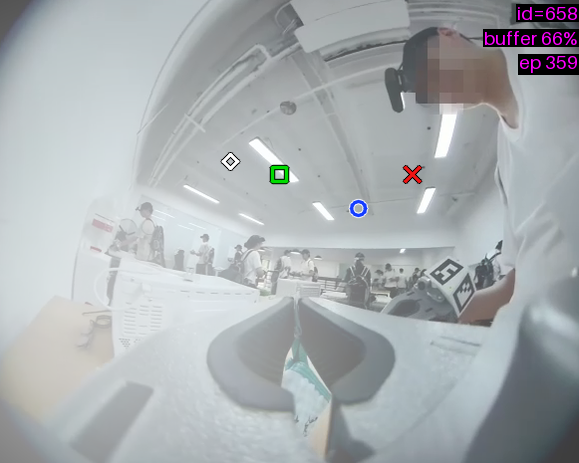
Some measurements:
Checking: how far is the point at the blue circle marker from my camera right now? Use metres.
4.96 meters

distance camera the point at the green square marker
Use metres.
4.18 meters

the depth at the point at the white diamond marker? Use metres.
3.92 meters

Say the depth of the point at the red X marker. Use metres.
2.80 meters

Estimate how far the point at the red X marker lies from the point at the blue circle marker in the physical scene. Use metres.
2.28 meters

